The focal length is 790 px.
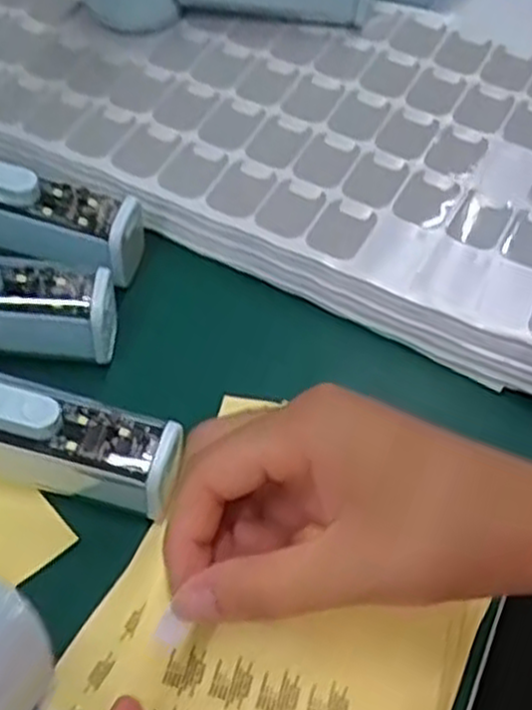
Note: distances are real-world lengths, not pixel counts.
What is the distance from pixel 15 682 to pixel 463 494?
0.128m

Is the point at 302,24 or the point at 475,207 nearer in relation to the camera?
the point at 475,207

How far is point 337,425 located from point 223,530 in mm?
61

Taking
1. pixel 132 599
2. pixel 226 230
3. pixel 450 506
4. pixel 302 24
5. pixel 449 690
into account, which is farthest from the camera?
pixel 302 24

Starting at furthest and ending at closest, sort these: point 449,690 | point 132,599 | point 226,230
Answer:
point 226,230, point 132,599, point 449,690

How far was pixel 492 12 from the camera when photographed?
1.797 feet

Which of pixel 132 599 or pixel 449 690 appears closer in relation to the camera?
pixel 449 690

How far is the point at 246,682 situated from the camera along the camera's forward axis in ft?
0.860

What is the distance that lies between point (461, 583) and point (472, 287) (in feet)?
0.555

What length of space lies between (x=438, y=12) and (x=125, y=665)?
391mm

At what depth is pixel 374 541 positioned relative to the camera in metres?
0.222

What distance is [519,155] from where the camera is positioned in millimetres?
396

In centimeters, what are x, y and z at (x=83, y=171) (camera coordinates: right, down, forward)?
(-8.9, -8.8, 40.3)

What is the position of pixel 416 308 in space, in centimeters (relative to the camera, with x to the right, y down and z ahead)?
(6.6, -1.9, 34.9)

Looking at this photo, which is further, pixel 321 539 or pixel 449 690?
pixel 449 690

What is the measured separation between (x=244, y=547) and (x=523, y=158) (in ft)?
0.803

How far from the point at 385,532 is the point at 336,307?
16.3 centimetres

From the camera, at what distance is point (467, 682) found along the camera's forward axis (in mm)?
259

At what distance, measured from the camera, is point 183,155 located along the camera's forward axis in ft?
1.331

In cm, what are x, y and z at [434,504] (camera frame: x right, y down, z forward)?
(4.8, 4.2, 21.9)

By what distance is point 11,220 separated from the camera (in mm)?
361

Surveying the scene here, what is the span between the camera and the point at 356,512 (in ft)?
0.732

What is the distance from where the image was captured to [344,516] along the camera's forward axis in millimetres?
224
